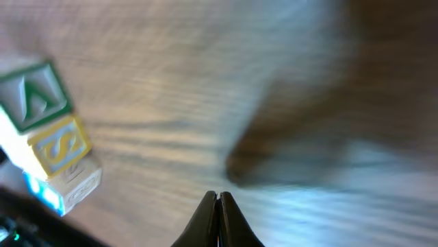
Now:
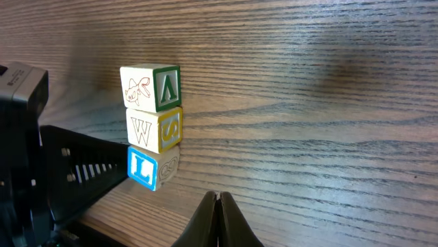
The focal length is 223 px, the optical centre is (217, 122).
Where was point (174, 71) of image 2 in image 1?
[41, 70]
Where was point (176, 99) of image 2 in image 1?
[60, 106]
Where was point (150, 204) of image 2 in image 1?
[91, 204]
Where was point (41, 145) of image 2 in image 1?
out of view
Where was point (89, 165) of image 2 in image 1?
out of view
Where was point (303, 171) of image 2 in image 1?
hidden
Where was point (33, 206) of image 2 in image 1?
out of view
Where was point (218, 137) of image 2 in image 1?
[127, 151]
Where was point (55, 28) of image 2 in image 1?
out of view
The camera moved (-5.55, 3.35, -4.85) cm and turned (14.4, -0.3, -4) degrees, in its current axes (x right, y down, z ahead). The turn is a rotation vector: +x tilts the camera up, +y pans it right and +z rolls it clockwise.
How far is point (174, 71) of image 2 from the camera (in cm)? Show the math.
In image 1: (41, 70)
Lens distortion: small
Corrected for the turn = (41, 70) rotated by (-14.4, 0.3, 4) degrees = (50, 115)
Shift in x = 50 − 174 = -124 px
Pixels from centre = 50 − 217 = -167 px
Depth = (focal length × move right − pixels from centre × move ahead) / shift = (223 × (-5.55) − (-167) × (-4.85)) / (-124) = (-1237.65 − 809.95) / (-124) = -2047.6 / (-124) = 16.5 cm
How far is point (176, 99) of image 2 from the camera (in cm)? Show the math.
In image 1: (60, 106)
Lens distortion: small
Corrected for the turn = (60, 106) rotated by (-14.4, 0.3, 4) degrees = (60, 151)
Shift in x = 60 − 176 = -116 px
Pixels from centre = 60 − 217 = -157 px
Depth = (focal length × move right − pixels from centre × move ahead) / shift = (223 × (-5.55) − (-157) × (-4.85)) / (-116) = (-1237.65 − 761.45) / (-116) = -1999.1 / (-116) = 17.2 cm
